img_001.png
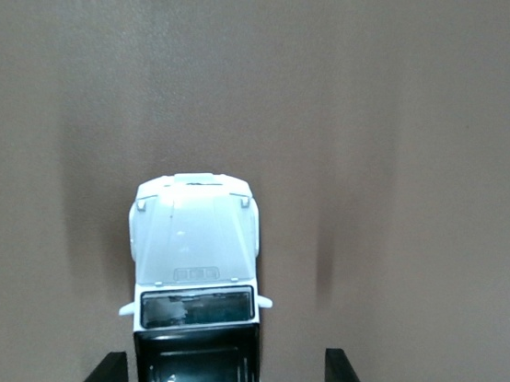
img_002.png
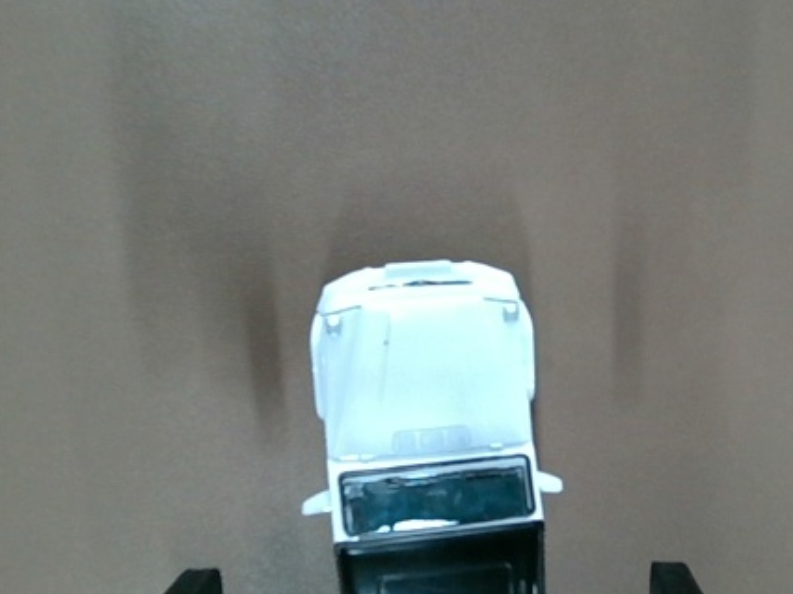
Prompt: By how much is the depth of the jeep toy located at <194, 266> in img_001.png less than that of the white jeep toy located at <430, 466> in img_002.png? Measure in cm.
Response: 2.1 cm

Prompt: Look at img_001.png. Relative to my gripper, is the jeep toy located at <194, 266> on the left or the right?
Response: left

